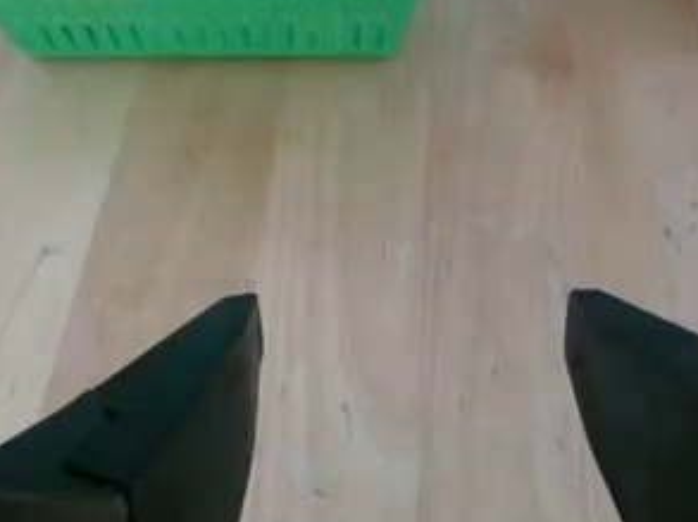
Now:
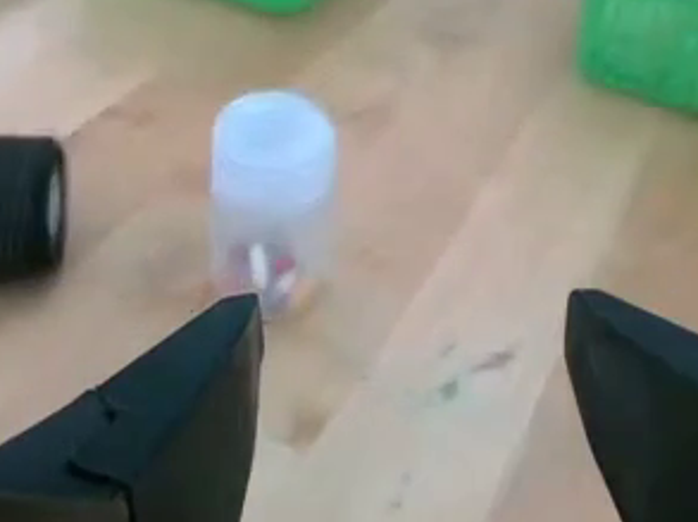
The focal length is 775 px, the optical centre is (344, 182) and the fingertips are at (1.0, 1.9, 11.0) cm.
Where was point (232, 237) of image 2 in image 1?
out of view
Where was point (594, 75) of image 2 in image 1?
[46, 50]
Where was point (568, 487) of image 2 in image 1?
out of view
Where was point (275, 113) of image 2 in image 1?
out of view
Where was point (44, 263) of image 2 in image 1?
out of view
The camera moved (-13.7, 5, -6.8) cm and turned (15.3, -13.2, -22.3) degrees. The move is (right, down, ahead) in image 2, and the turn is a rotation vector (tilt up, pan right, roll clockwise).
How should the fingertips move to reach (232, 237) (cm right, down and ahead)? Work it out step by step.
Same point in image 1: out of view, so can't triangulate
Depth by eye ≈ 21.0 cm
Right of the camera = (x − centre x) × depth / focal length = (232 − 344) × 21.0 / 775 = -3.0 cm
Down from the camera = (y − centre y) × depth / focal length = (237 − 182) × 21.0 / 775 = 1.5 cm
Offset = (right, down, depth) − fingertips = (-3.0, 1.5, 21.0) − (1.0, 1.9, 11.0) = (-4.0, -0.4, 10.0) cm
Is that point where the fingertips would close? no
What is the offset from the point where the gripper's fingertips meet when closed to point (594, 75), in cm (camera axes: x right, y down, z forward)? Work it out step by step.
Same point in image 1: (46, 50)
Lens distortion: small
With the camera's turn undone = (46, 50) rotated by (-15.3, 13.2, 22.3) degrees = (266, 193)
Disparity in x = 266 − 594 = -328 px
Pixels from centre = 266 − 344 = -78 px
Depth = (focal length × move right − pixels from centre × move ahead) / disparity = (775 × (-13.7) − (-78) × (-6.8)) / (-328) = (-10617.5 − 530.4) / (-328) = -11147.9 / (-328) = 34.0 cm
Right of the camera = (x − centre x) × depth / focal length = (594 − 344) × 34.0 / 775 = 11.0 cm
Down from the camera = (y − centre y) × depth / focal length = (75 − 182) × 34.0 / 775 = -4.7 cm
Offset = (right, down, depth) − fingertips = (11.0, -4.7, 34.0) − (1.0, 1.9, 11.0) = (10.0, -6.6, 23.0) cm
Is that point where the fingertips would close? no
